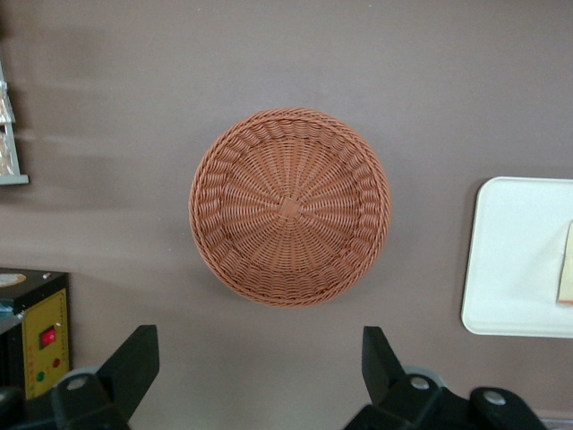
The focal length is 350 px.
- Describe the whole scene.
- A round woven basket sits empty in the middle of a plain grey surface, with a white tray partly in view on the right. A black and yellow box with a red switch is at the lower left, and part of a pale rack-like object shows at the left edge. Two black gripper fingers reach in from the bottom.
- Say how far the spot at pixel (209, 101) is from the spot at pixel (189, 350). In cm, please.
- 42.0 cm
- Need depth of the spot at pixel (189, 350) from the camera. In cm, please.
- 60.4 cm
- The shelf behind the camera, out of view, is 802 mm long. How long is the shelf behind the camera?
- The shelf is 802 mm long.
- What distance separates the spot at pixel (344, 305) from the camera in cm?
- 58.7 cm
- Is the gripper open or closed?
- It is open.
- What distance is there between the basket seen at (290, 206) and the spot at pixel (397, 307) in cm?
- 25.3 cm
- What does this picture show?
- It shows a robot gripper's view of a grey tabletop with a wicker basket, part of a white tray and a few other items around the edges.
